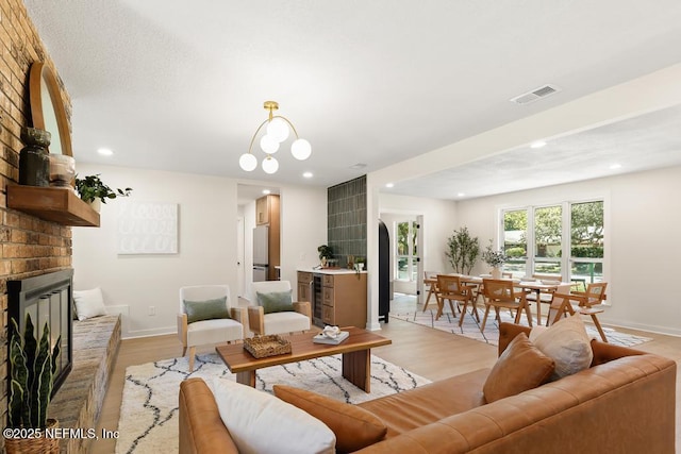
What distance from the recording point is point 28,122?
174 centimetres

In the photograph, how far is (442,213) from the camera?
838 cm

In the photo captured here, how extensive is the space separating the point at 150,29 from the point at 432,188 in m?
5.77

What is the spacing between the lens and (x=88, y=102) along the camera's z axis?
9.10 ft

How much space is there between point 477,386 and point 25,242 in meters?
2.47

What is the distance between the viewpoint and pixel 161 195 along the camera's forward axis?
17.0 ft

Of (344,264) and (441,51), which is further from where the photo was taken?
(344,264)

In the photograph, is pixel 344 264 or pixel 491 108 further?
pixel 344 264

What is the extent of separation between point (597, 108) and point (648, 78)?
33cm

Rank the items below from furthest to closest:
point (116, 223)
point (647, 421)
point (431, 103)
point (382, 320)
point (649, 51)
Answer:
point (382, 320), point (116, 223), point (431, 103), point (649, 51), point (647, 421)

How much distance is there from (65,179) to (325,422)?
1685 mm

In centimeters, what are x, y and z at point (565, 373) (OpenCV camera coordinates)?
(104, 68, 163)

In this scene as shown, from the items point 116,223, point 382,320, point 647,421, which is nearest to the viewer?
point 647,421

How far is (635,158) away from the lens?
4656 mm

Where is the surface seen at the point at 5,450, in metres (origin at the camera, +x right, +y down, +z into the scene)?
(-1.20, 0.80, 1.26)

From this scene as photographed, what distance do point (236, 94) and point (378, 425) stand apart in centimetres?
237

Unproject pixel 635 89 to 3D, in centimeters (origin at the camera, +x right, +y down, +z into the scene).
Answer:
(201, -93, 239)

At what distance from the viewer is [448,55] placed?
211 cm

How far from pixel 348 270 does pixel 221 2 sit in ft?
14.3

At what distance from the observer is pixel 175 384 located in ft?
10.4

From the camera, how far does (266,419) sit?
105 centimetres

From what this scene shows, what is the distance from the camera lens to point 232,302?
5.32 metres

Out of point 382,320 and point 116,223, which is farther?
point 382,320
